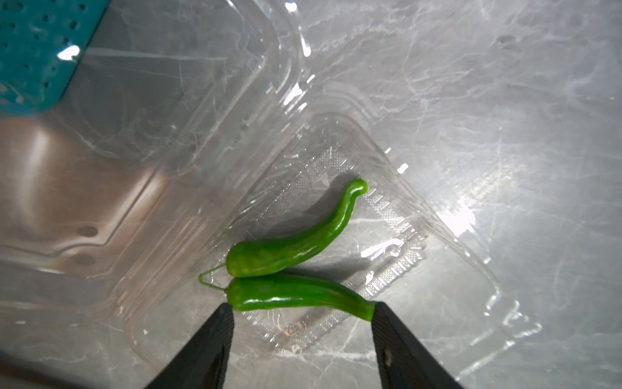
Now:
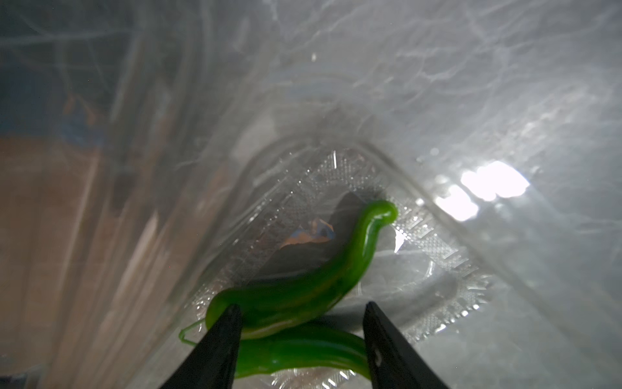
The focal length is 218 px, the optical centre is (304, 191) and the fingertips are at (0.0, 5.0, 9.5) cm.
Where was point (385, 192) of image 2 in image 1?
[360, 176]
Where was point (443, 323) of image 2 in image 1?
[396, 277]
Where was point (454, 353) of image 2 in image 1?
[404, 302]
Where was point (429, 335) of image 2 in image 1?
[387, 286]
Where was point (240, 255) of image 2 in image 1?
[256, 218]
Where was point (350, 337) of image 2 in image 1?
[331, 283]
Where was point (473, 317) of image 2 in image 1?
[415, 272]
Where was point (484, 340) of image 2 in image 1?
[423, 291]
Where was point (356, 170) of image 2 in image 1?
[344, 160]
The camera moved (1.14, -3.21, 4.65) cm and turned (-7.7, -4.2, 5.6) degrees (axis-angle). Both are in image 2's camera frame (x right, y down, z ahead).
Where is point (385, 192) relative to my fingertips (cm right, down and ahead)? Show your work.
Match in image 1: (360, 176)
Lens distortion: small
Corrected for the turn = (360, 176) rotated by (7.7, 4.2, -5.6) degrees = (375, 139)
Parallax in y = 139 - 192 = -53 px
Pixels from centre = 139 - 191 = -52 px
Depth = (focal length * move down - pixels from centre * move ahead) / parallax = (218 * (-3.21) - (-52) * 4.65) / (-53) = (-699.78 - (-241.8)) / (-53) = -457.98 / (-53) = 8.6 cm
Right of the camera = (x - centre x) * depth / focal length = (385 - 304) * 8.6 / 218 = 3.2 cm
Down from the camera = (y - centre y) * depth / focal length = (192 - 191) * 8.6 / 218 = 0.0 cm
From the fingertips = (right, down, depth) - fingertips = (3.2, 0.0, 8.6) - (0.0, 5.0, 9.5) = (3.2, -5.0, -0.9) cm
Would the fingertips close on that exact spot? no
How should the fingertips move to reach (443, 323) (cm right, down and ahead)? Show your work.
Match in image 1: (396, 277)
Lens distortion: small
Corrected for the turn = (396, 277) rotated by (7.7, 4.2, -5.6) degrees = (418, 237)
Parallax in y = 237 - 323 = -86 px
Pixels from centre = 237 - 191 = 46 px
Depth = (focal length * move down - pixels from centre * move ahead) / parallax = (218 * (-3.21) - 46 * 4.65) / (-86) = (-699.78 - 213.9) / (-86) = -913.68 / (-86) = 10.6 cm
Right of the camera ~ 6.8 cm
Down from the camera ~ 6.0 cm
From the fingertips = (right, down, depth) - fingertips = (6.8, 6.0, 10.6) - (0.0, 5.0, 9.5) = (6.8, 1.0, 1.1) cm
Would the fingertips close on that exact spot? no
